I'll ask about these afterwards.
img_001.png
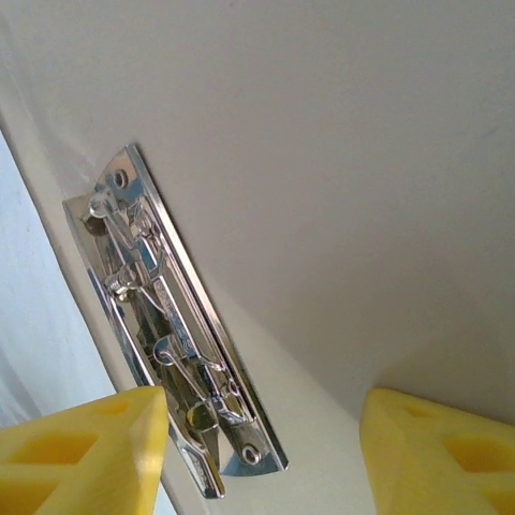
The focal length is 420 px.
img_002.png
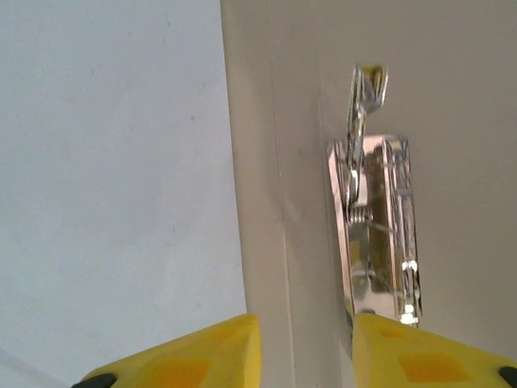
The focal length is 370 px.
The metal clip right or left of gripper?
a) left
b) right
b)
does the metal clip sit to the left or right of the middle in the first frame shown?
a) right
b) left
b)
